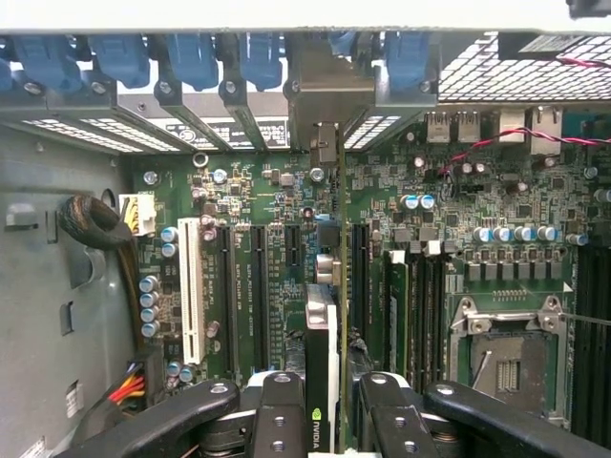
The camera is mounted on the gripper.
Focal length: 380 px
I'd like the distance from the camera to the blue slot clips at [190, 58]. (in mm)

Around 102 millimeters.

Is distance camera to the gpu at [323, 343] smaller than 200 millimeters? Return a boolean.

True

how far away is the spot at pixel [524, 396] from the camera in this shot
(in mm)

Around 240 millimeters.

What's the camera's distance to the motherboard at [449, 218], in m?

Around 0.231 meters.

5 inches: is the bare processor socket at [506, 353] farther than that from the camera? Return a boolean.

True

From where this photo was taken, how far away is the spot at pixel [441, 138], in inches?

Around 8.3 inches.

